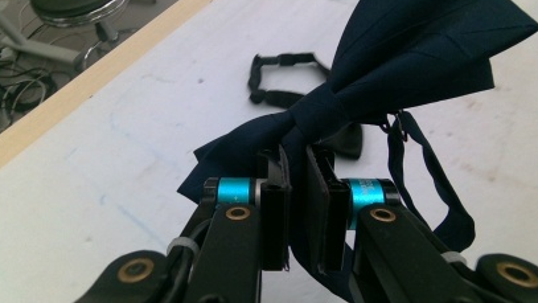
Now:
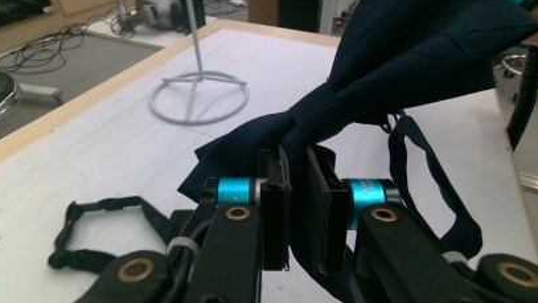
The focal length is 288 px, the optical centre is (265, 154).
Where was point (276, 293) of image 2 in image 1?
[445, 137]
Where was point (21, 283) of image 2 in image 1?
[231, 112]
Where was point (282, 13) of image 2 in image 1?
out of view
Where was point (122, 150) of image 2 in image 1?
[278, 18]
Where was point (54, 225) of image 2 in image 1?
[241, 75]
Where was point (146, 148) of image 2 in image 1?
[300, 17]
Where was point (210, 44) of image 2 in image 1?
out of view
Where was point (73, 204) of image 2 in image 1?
[257, 57]
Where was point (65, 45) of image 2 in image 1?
out of view
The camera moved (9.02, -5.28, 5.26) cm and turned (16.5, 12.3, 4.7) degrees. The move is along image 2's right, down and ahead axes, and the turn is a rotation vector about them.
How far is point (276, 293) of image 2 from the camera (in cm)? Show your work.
Same point in image 1: (445, 137)
Lens distortion: small
Corrected for the turn = (445, 137) rotated by (-16.5, -12.3, -4.7) degrees = (372, 208)
Parallax in x = 372 - 276 = 96 px
Pixels from centre = 372 - 265 = 107 px
Depth = (focal length · move right - pixels from centre · move ahead) / parallax = (288 · 9.02 - 107 · 5.26) / 96 = (2597.76 - 562.82) / 96 = 2034.94 / 96 = 21.2 cm
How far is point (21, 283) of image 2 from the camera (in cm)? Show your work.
Same point in image 1: (231, 112)
Lens distortion: small
Corrected for the turn = (231, 112) rotated by (-16.5, -12.3, -4.7) degrees = (165, 202)
Parallax in x = 165 - 21 = 144 px
Pixels from centre = 165 - 265 = -100 px
Depth = (focal length · move right - pixels from centre · move ahead) / parallax = (288 · 9.02 - (-100) · 5.26) / 144 = (2597.76 - (-526)) / 144 = 3123.76 / 144 = 21.7 cm
